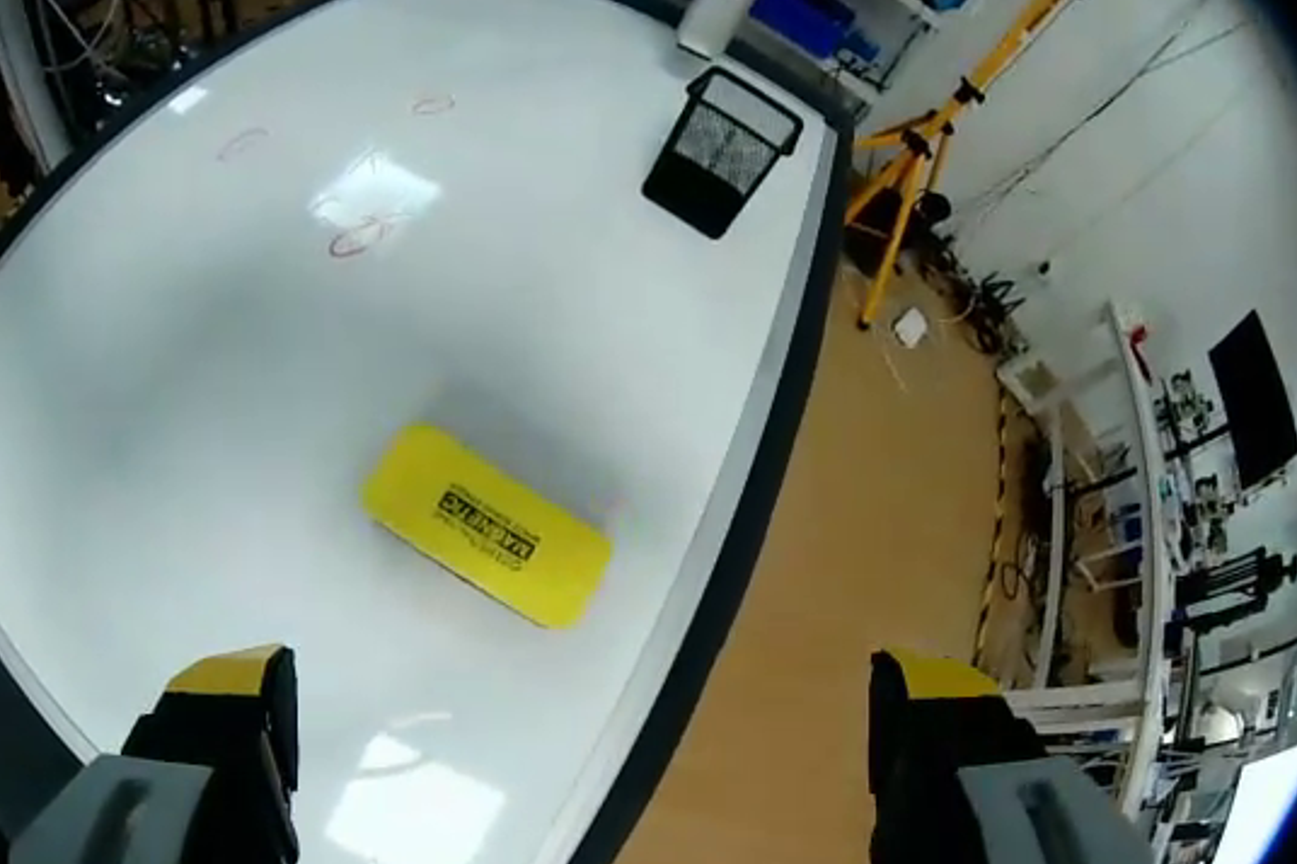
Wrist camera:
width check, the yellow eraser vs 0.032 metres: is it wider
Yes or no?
yes
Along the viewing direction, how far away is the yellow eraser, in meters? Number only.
0.215
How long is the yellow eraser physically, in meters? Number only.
0.108
